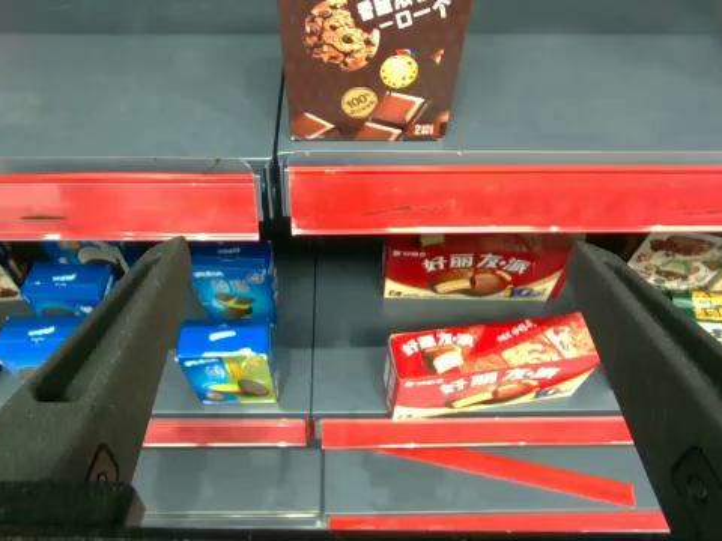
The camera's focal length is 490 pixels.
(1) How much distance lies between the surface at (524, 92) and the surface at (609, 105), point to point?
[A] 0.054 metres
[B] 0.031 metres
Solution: A
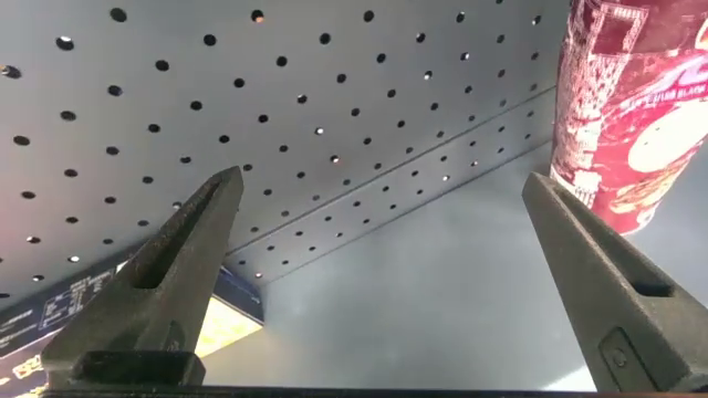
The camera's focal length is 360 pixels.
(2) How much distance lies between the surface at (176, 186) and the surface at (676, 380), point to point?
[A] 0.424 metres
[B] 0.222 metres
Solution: B
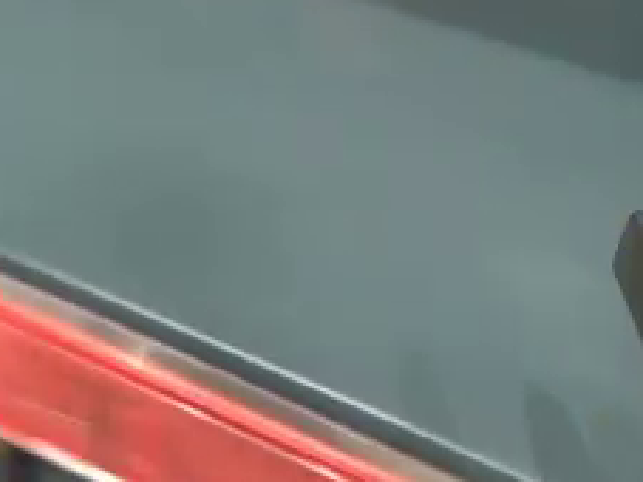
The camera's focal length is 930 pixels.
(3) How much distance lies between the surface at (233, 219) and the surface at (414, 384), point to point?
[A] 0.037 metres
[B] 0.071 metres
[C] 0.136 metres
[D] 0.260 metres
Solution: B
